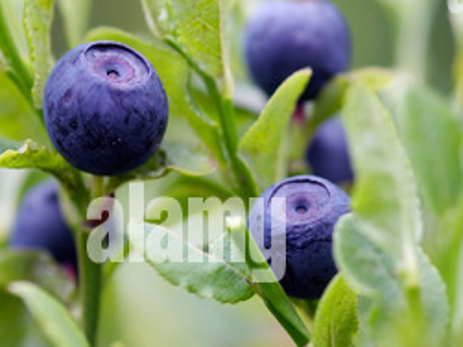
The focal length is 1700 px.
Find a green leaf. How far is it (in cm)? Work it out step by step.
Location: (382, 181)
Opposite edges: (358, 83), (410, 285)
Span in pixels = √((410 − 358)² + (285 − 83)²) = 209 px
Actual span ≈ 1.2 cm
Depth = focal length × actual span / span in pixels = 1700 × 1.2 / 209 = 9.8 cm
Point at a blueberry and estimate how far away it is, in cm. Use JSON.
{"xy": [106, 107], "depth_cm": 11.2}
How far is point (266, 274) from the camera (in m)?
0.108
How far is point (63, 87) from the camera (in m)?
0.111
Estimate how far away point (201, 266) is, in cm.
10.7
